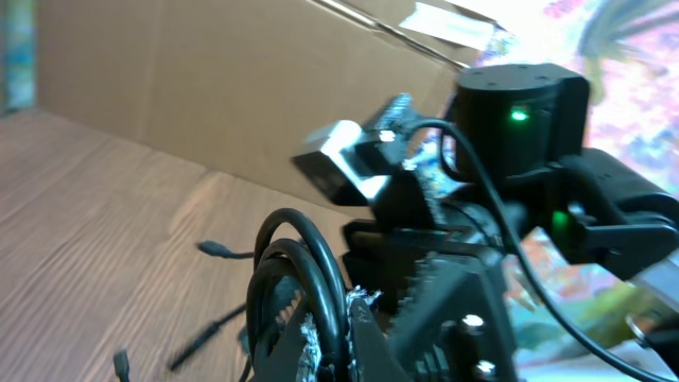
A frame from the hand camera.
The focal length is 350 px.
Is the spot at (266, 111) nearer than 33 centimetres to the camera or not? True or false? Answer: false
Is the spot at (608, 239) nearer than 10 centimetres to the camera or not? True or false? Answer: false
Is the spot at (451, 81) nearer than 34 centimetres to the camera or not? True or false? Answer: false
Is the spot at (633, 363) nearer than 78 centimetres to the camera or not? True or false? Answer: true
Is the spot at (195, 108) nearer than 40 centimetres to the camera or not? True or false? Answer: false
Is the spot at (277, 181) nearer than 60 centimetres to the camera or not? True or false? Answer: false
